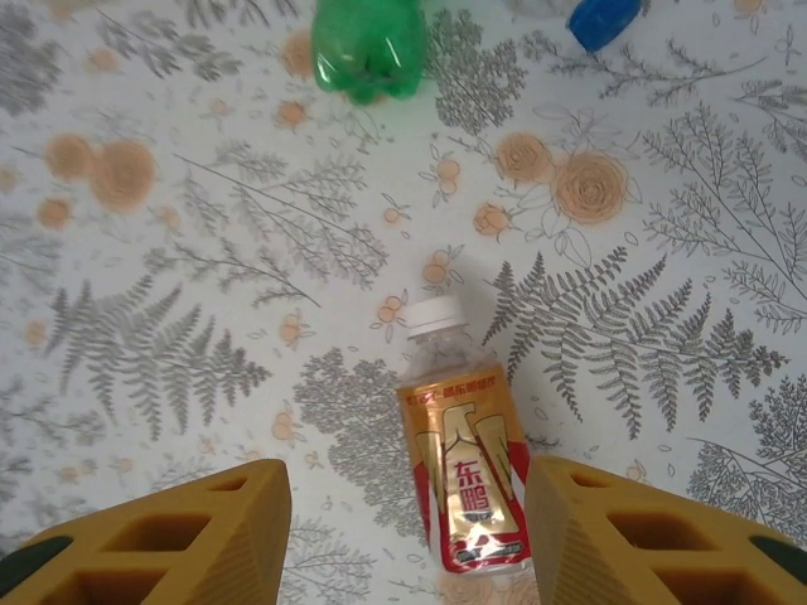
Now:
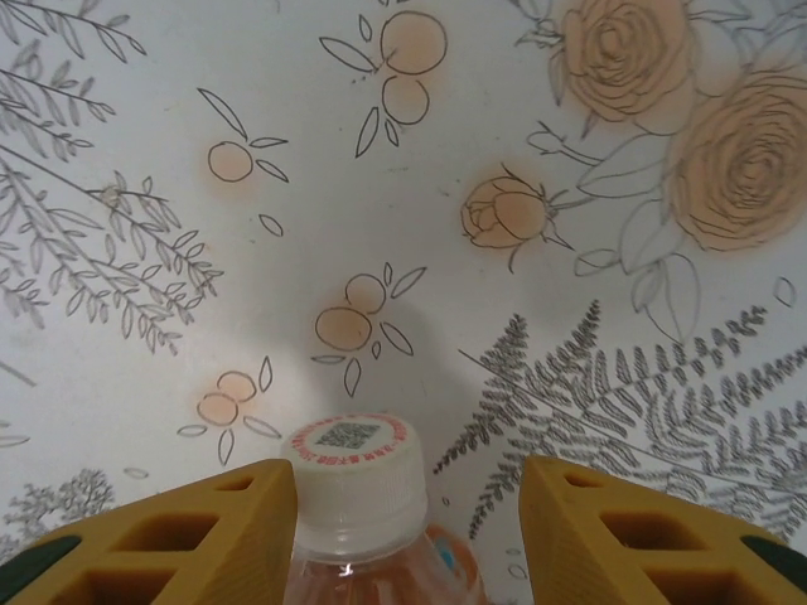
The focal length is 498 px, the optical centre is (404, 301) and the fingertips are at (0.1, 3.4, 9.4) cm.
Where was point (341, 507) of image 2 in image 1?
[422, 314]
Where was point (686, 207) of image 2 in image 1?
[566, 208]
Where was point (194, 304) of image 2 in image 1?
[378, 268]
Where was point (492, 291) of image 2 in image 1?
[492, 252]
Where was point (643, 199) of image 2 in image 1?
[546, 207]
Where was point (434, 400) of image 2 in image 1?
[476, 305]
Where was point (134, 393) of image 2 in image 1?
[355, 309]
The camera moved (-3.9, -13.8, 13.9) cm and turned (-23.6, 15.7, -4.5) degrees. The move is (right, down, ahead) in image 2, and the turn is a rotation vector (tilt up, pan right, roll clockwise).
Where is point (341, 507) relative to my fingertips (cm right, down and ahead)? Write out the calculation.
Match in image 1: (422, 314)
Lens distortion: small
With the camera's turn undone = (422, 314) rotated by (23.6, -15.7, 4.5) degrees = (285, 90)
Parallax in y = 90 - 507 = -417 px
Pixels from centre = 90 - 301 = -211 px
Depth = (focal length × move down - pixels from centre × move ahead) / parallax = (498 × (-13.8) - (-211) × 13.9) / (-417) = (-6872.4 - (-2932.9)) / (-417) = -3939.5 / (-417) = 9.4 cm
Right of the camera = (x - centre x) × depth / focal length = (341 - 404) × 9.4 / 498 = -1.2 cm
Down from the camera = (y - centre y) × depth / focal length = (507 - 301) × 9.4 / 498 = 3.9 cm
Offset = (right, down, depth) - fingertips = (-1.2, 3.9, 9.4) - (0.1, 3.4, 9.4) = (-1.3, 0.5, 0.0) cm
Would the fingertips close on that exact spot? yes
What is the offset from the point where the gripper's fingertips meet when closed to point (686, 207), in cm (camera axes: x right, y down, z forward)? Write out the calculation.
Match in image 1: (566, 208)
Lens distortion: small
With the camera's turn undone = (566, 208) rotated by (23.6, -15.7, 4.5) degrees = (454, -15)
Parallax in x = 454 - 686 = -232 px
Pixels from centre = 454 - 404 = 50 px
Depth = (focal length × move right - pixels from centre × move ahead) / parallax = (498 × (-3.9) - 50 × 13.9) / (-232) = (-1942.2 - 695) / (-232) = -2637.2 / (-232) = 11.4 cm
Right of the camera = (x - centre x) × depth / focal length = (686 - 404) × 11.4 / 498 = 6.5 cm
Down from the camera = (y - centre y) × depth / focal length = (207 - 301) × 11.4 / 498 = -2.2 cm
Offset = (right, down, depth) - fingertips = (6.5, -2.2, 11.4) - (0.1, 3.4, 9.4) = (6.4, -5.6, 2.0) cm
Would the fingertips close on that exact spot? no
